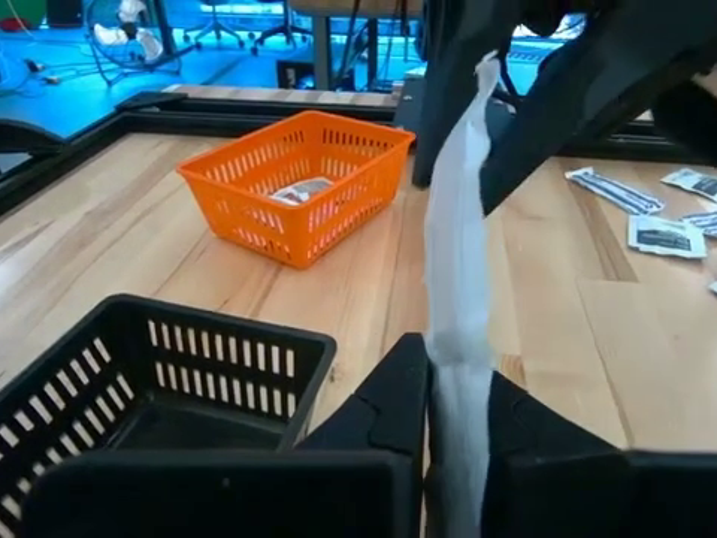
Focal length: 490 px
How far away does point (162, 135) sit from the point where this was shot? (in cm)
56.6 centimetres
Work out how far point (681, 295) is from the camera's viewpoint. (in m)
0.314 metres
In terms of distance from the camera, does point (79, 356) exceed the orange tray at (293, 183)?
no
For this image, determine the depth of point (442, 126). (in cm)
14.1 centimetres
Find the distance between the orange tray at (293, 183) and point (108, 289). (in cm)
18.3 centimetres
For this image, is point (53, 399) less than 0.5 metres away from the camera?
yes
